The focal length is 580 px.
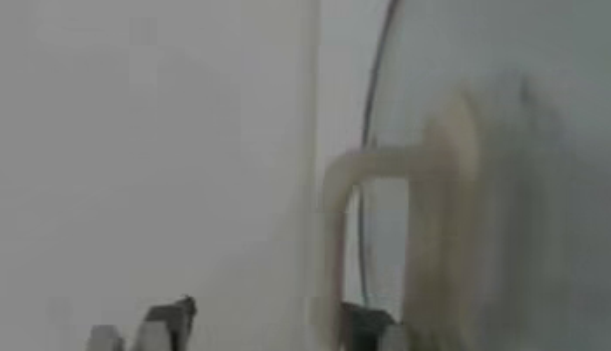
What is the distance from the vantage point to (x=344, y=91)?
36.4cm

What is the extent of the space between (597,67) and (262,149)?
30.5 centimetres

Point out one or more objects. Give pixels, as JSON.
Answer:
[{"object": "glass", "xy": [592, 112]}, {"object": "handle", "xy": [447, 201]}]

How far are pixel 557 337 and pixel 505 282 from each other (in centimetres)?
2.8

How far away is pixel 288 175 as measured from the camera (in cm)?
45.7

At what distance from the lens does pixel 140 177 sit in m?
0.431

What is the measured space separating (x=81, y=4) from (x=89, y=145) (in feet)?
0.334

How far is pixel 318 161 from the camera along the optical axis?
17.12 inches

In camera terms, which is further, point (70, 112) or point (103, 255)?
point (103, 255)

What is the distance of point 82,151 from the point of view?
41.5cm

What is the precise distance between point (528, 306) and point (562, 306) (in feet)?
0.057

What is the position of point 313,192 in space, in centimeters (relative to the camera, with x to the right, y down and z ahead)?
(0.5, 1.4, 46.2)

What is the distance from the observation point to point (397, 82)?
0.286 m

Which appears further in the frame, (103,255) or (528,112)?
(103,255)

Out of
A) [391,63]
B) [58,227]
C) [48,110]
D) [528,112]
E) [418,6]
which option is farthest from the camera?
[58,227]

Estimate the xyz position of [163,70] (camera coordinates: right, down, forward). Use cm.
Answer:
(-10.4, -7.6, 41.1)

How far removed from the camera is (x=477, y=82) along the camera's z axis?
0.217 meters

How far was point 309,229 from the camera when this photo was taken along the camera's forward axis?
475mm
